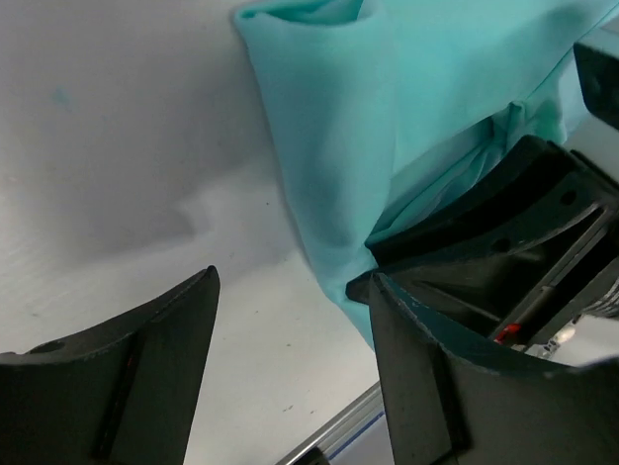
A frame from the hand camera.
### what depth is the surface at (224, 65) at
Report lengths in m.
0.135 m, roughly.

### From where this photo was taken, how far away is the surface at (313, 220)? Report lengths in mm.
Maybe 182 mm.

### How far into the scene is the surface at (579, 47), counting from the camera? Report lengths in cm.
Around 17.6 cm.

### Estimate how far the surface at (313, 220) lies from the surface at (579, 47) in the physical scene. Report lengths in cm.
That's roughly 14.5 cm.

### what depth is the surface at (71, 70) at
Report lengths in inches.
I'd estimate 4.4 in.

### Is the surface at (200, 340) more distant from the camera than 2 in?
yes

